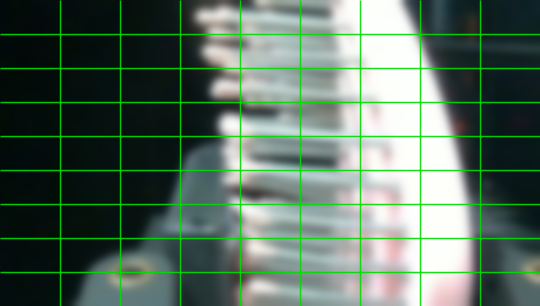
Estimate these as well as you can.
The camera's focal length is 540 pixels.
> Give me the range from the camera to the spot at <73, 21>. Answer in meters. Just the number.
1.15
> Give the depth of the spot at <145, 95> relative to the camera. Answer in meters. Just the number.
1.35
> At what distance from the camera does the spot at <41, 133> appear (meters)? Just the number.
1.16
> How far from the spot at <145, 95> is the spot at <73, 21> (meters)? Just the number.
0.26
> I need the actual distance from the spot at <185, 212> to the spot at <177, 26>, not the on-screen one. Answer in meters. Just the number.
1.35
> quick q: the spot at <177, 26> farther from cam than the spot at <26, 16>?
Yes
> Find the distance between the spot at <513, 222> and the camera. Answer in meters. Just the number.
1.88
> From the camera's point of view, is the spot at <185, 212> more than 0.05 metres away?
Yes
